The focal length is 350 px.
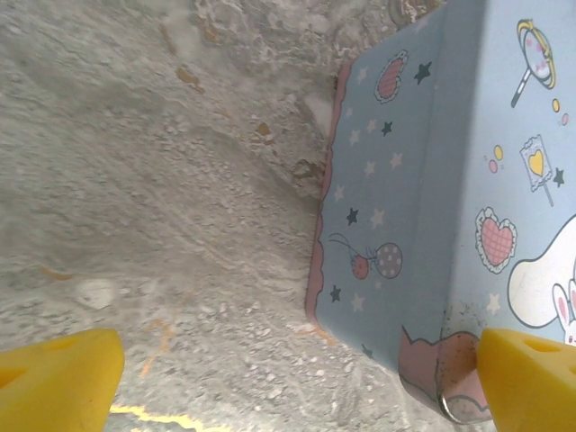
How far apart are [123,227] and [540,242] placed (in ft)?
0.437

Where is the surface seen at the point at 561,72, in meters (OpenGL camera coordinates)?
(0.081, 0.043, -0.105)

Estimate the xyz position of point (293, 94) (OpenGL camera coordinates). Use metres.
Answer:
(0.001, 0.052, -0.149)

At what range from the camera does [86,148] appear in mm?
116

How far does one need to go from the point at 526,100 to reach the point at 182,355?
14.1 centimetres

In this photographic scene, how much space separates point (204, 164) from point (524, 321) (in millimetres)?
117

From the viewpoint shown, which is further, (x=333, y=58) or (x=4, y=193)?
(x=333, y=58)

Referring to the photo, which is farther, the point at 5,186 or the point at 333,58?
the point at 333,58

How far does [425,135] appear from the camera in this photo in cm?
10.4

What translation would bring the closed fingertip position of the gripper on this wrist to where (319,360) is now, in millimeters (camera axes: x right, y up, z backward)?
(11, -30, -67)

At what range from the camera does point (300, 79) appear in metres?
0.150

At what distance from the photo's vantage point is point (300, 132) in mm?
151

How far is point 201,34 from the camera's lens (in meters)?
0.131

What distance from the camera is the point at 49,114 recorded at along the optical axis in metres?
0.111

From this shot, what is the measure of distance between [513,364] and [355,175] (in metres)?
0.077

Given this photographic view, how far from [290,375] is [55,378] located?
0.335ft

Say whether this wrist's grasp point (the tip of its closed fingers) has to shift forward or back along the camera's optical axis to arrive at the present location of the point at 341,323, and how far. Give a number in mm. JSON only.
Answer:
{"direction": "forward", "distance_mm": 33}

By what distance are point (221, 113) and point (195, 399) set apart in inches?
4.34

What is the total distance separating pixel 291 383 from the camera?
0.503 feet

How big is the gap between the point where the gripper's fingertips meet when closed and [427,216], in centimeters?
5.0

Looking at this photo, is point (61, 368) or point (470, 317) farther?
point (470, 317)

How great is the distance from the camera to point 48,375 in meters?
0.068

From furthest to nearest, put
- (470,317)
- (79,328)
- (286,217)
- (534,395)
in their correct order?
(286,217)
(79,328)
(470,317)
(534,395)

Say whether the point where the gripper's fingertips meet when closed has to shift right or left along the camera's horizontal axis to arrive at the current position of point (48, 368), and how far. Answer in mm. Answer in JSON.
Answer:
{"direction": "left", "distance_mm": 50}

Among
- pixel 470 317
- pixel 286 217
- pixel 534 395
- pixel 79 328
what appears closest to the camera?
pixel 534 395

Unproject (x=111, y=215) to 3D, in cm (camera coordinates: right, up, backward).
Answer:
(-6.2, 0.0, -12.0)

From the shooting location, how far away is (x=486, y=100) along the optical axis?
0.091 meters
